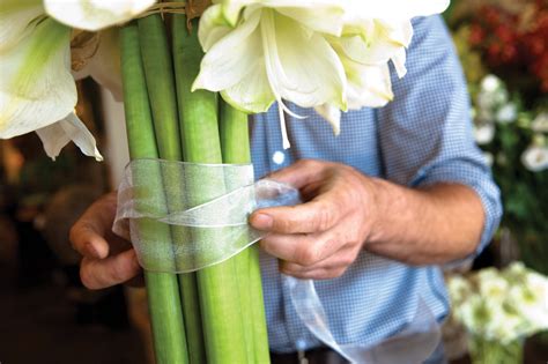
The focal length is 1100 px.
estimated 3D distance, pixel (243, 67) to the amaryllis petal at (301, 64)	2 inches.
measured depth of the amaryllis petal at (301, 64)	38 inches.
pixel (238, 96) range from camera	38 inches.
Euclidean distance pixel (220, 239) to pixel (283, 34)	8 inches.
pixel (283, 34) z distance from camera	39 inches.
pixel (243, 67) z distance from camera	38 inches.
viewer distance to pixel (220, 239)	40 inches.
